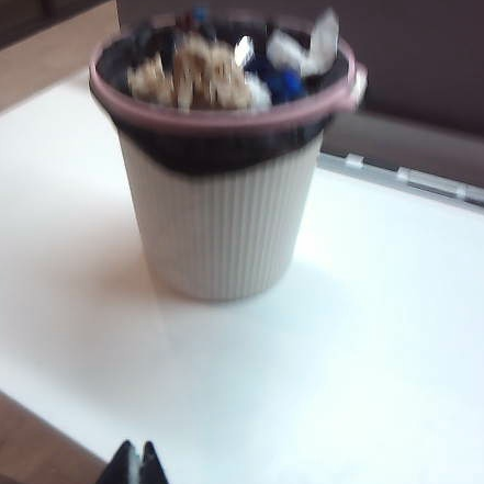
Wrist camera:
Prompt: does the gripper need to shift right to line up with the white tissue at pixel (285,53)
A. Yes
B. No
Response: A

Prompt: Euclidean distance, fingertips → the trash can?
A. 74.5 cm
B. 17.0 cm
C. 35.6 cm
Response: C

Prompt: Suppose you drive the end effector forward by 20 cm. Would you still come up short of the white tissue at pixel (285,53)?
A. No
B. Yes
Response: B

